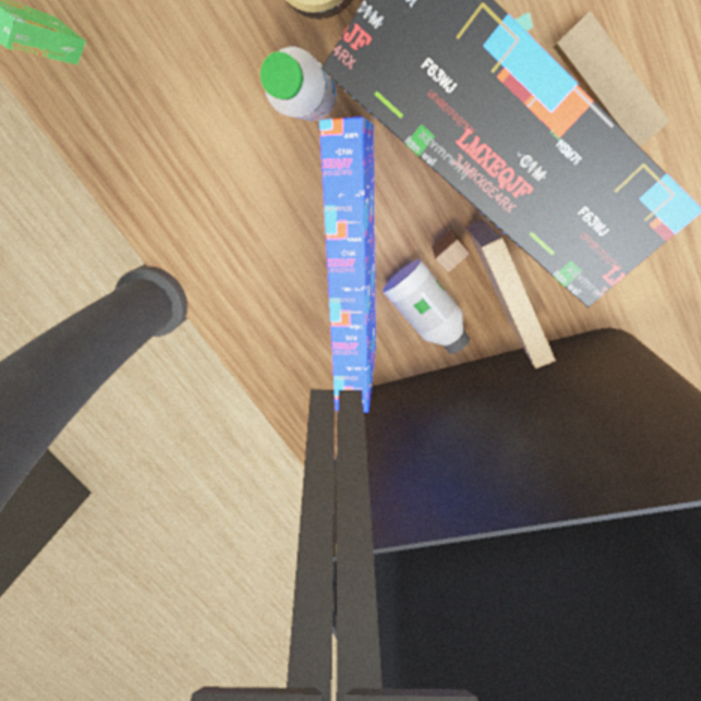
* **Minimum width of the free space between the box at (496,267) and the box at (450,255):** 0.4 inches
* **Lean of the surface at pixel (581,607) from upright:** 0°
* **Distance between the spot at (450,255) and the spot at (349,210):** 5.5 inches
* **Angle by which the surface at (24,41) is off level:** 90°
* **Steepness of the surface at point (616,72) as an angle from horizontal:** 0°
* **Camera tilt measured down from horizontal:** 64°
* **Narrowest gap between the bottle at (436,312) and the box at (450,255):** 0.6 inches
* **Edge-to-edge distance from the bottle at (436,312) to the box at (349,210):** 0.4 inches
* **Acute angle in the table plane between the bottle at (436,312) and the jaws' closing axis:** 48°
